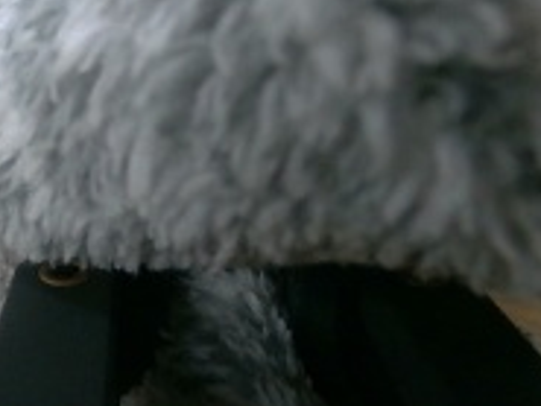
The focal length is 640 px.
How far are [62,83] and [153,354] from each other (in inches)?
1.47

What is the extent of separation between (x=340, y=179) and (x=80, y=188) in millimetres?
27

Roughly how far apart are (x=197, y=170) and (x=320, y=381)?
3.2 centimetres

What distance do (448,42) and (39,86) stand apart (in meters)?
0.039

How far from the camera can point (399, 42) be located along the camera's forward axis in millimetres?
56

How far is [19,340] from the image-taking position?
61 mm

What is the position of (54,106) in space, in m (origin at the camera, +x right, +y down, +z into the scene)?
(-0.022, -0.010, 0.062)

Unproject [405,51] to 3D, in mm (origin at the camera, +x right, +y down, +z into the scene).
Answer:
(11, -13, 56)

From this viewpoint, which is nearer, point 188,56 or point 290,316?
point 188,56

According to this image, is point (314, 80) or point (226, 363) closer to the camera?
point (314, 80)

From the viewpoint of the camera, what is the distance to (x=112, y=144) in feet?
0.202

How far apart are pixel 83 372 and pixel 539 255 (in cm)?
4.5

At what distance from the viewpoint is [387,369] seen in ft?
0.207

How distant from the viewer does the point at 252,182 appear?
63 mm

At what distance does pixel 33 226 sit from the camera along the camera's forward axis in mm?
69

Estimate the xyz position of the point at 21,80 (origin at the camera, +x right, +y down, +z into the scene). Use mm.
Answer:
(-26, -13, 63)

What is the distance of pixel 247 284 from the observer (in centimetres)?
7.9

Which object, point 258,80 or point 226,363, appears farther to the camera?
point 226,363

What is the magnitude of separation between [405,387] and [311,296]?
1.9cm

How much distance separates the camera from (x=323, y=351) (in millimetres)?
78

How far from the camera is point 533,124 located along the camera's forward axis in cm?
6.3
